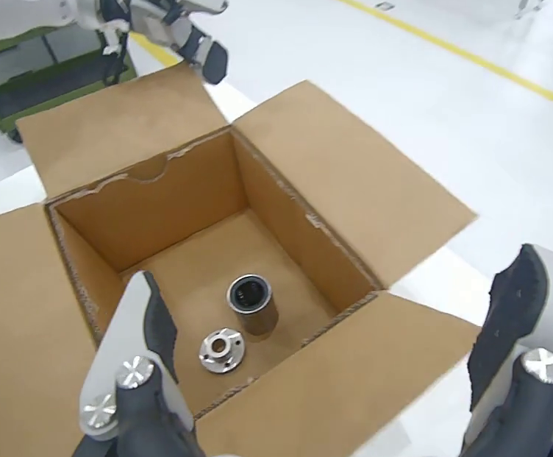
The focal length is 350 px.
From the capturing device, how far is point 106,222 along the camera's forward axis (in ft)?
1.57

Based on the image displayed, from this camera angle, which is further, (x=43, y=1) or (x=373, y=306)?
(x=43, y=1)

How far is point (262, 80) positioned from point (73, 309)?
2.01 meters

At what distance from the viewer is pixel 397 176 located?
1.184 feet

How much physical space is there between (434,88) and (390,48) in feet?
1.76

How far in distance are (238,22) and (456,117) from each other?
1.74 m

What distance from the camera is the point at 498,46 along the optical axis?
2.30 meters

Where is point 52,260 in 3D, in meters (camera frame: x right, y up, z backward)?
(-0.214, -0.032, -0.371)

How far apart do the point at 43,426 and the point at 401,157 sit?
39.1 cm

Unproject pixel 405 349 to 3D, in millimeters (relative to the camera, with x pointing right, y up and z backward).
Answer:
(83, -80, -215)

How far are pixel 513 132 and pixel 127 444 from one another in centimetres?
212.4

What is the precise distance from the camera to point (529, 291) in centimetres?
7.8

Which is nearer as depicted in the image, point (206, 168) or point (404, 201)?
point (404, 201)

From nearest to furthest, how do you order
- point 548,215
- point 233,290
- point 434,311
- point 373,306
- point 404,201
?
point 434,311 → point 373,306 → point 404,201 → point 233,290 → point 548,215

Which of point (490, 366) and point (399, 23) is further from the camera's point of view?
point (399, 23)

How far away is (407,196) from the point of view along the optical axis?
34.5 centimetres

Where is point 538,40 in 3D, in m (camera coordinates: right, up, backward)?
(1.945, 1.441, -2.346)

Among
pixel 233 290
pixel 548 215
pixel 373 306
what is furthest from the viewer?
pixel 548 215

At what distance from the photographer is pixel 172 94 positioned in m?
0.50

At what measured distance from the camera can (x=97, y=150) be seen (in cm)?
45.7

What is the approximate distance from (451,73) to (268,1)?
162.4cm

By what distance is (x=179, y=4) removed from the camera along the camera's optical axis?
0.43 meters

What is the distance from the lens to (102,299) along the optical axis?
390mm
